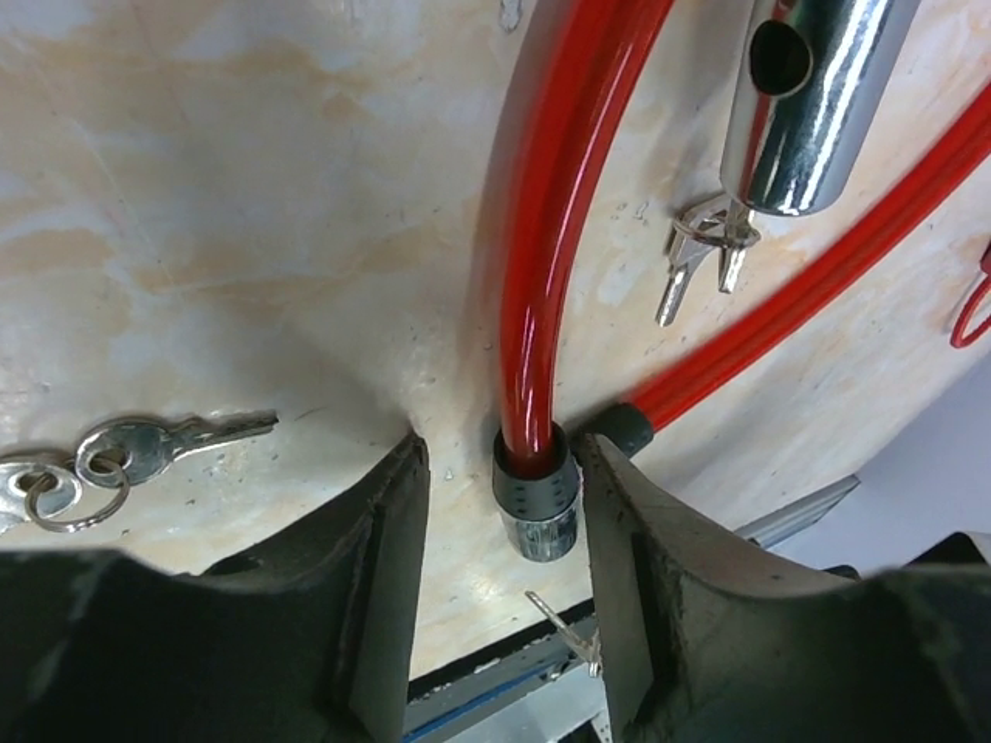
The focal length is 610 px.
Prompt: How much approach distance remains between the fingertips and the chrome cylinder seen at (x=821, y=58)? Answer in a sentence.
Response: Looking down the gripper's axis, the fingertips are behind the chrome cylinder seen at (x=821, y=58) by 0.008 m.

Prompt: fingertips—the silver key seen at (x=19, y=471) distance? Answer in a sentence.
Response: Distance from the claw tips to the silver key seen at (x=19, y=471) is estimated at 0.095 m.

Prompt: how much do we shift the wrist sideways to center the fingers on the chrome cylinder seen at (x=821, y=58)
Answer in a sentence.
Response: With respect to the gripper tips, the lateral displacement of the chrome cylinder seen at (x=821, y=58) is 0.044 m to the right.

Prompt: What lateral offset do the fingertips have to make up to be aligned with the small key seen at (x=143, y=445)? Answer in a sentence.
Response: For the fingers to line up with the small key seen at (x=143, y=445), the hand should shift 0.062 m to the left.

